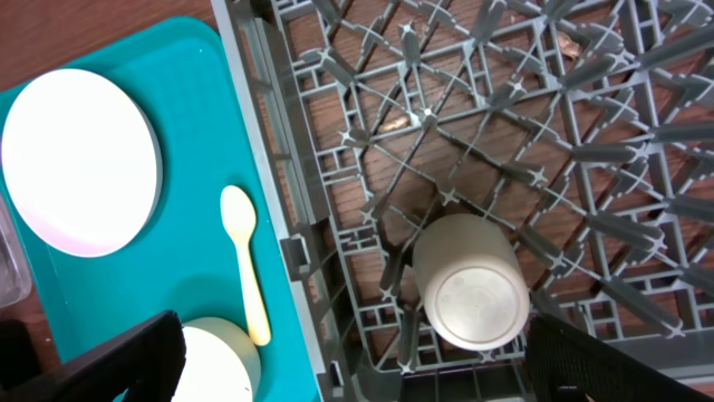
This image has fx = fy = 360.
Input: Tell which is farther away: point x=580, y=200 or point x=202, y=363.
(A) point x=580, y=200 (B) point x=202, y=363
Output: (B)
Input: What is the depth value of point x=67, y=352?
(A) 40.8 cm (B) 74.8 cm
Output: (A)
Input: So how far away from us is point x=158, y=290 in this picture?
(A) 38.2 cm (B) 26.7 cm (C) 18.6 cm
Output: (A)
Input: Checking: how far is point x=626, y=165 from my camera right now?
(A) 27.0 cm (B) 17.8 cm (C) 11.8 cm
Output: (A)
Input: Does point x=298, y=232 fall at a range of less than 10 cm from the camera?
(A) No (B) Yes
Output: (A)
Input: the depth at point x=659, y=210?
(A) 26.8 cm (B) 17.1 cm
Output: (A)
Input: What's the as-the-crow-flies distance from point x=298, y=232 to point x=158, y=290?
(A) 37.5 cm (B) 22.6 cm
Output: (B)
